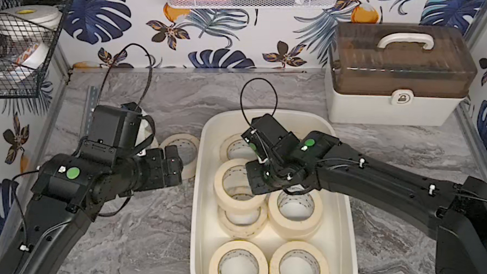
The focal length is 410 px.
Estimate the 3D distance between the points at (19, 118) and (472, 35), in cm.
123.6
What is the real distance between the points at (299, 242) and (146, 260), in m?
0.329
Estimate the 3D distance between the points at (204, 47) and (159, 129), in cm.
28.7
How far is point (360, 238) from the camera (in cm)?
91.0
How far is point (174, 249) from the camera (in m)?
0.894
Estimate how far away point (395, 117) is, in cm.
106.1
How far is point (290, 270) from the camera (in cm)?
84.1
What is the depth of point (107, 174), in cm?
51.4
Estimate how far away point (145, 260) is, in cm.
87.8
